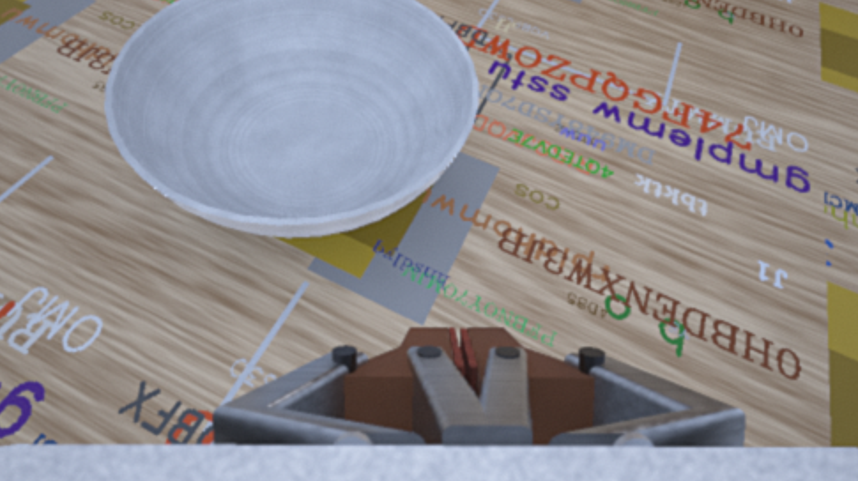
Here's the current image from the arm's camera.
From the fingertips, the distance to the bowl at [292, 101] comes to 24.3 cm.
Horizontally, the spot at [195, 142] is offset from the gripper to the left.
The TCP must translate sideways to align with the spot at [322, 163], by 6.2 cm left.
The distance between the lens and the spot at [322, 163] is 29.1 cm.
